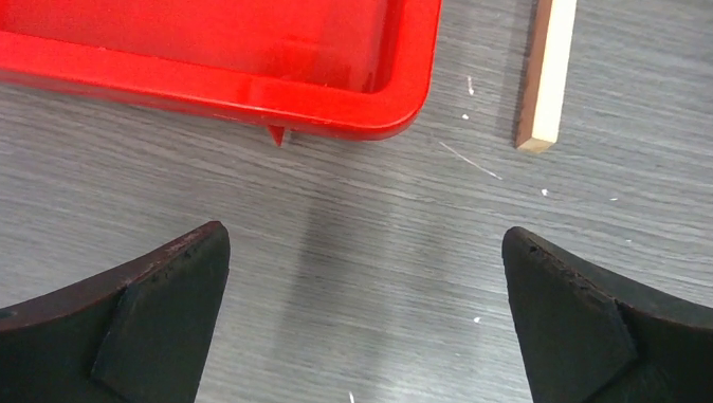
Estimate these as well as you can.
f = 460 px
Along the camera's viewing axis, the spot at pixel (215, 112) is seventeen centimetres out.
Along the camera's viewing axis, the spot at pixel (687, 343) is six centimetres out.
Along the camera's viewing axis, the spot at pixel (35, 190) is twenty-three centimetres out.
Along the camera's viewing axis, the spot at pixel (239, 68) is twenty-four centimetres out.
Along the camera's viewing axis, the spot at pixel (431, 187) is twenty-three centimetres out.
